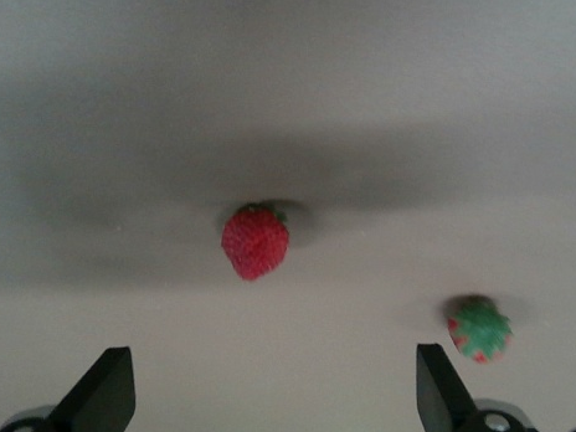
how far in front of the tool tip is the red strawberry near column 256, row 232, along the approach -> 6.4 cm or so.
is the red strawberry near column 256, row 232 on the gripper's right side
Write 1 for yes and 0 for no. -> 0
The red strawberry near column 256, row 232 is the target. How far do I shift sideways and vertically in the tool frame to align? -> It's 1.2 cm to the left and 2.7 cm up in the gripper's frame.
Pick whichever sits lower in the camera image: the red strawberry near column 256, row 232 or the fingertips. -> In the camera image, the fingertips appear lower than the red strawberry near column 256, row 232.
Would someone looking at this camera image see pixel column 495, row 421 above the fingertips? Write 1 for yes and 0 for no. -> 0.
